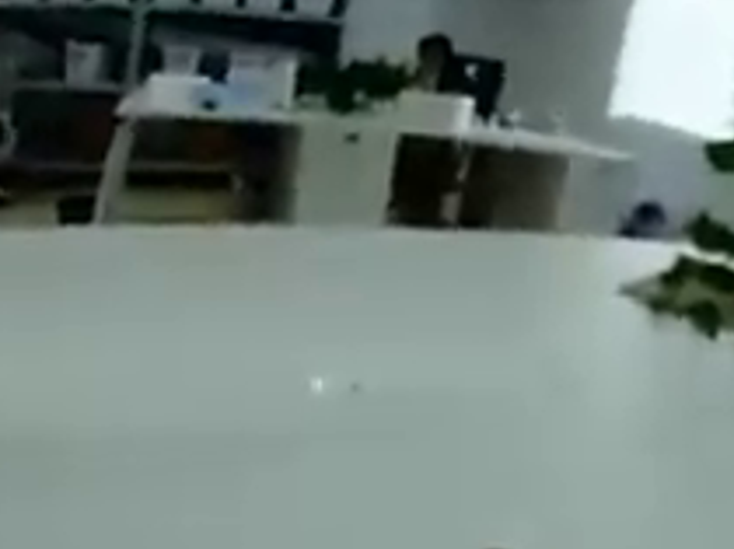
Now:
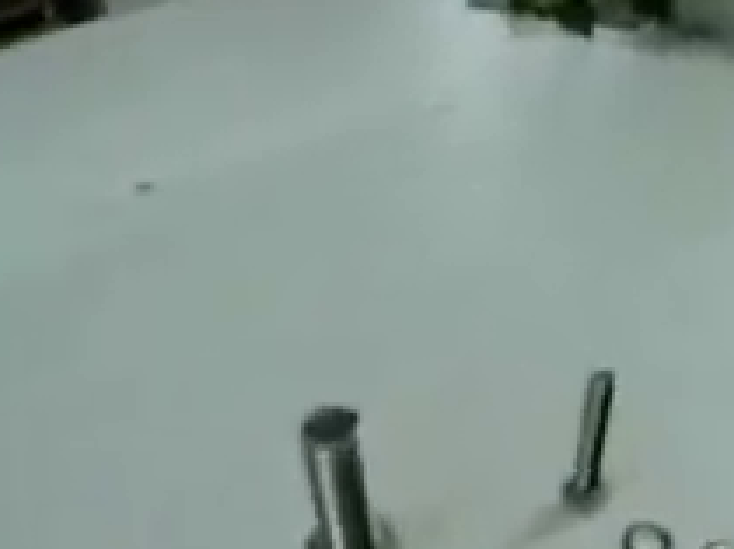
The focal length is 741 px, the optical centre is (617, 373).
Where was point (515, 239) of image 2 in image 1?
[626, 488]
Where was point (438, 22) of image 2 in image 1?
[593, 302]
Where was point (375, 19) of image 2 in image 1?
[544, 290]
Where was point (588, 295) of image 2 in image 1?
[669, 534]
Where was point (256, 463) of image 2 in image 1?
out of view
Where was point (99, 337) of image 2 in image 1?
[321, 481]
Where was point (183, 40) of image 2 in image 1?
[386, 269]
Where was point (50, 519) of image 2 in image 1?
out of view
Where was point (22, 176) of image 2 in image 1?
[255, 345]
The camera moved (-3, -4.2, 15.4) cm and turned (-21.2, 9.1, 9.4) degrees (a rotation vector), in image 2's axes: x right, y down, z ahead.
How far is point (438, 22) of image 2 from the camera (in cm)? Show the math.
In image 1: (593, 302)
Lens distortion: too large to triangulate
Depth by eye ≈ 75.3 cm
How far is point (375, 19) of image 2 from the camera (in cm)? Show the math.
In image 1: (544, 290)
Lens distortion: too large to triangulate
Depth by eye ≈ 74.6 cm
